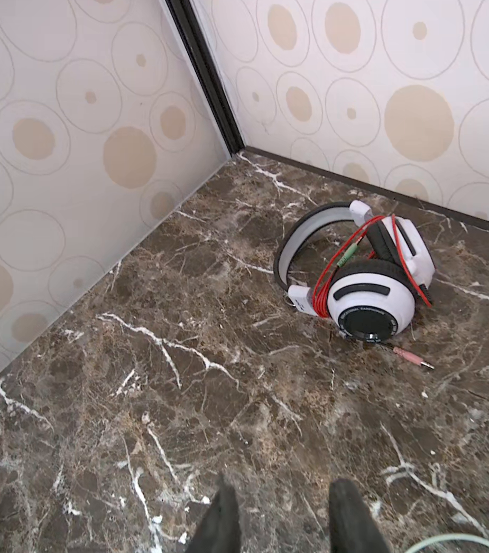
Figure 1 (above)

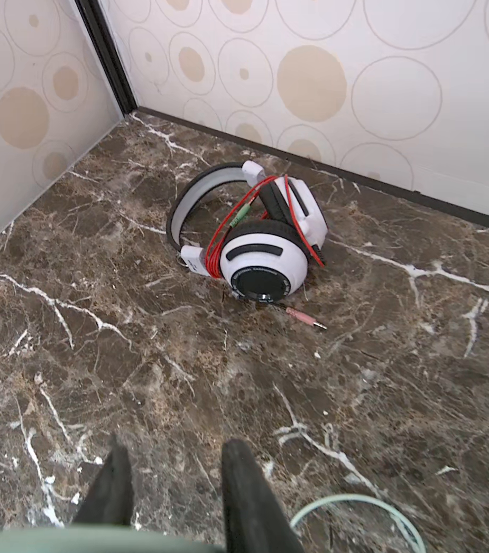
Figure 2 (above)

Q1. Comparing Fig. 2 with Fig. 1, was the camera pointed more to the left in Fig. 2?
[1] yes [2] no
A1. 2

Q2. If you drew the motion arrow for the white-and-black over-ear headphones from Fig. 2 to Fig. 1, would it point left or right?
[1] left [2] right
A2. 2

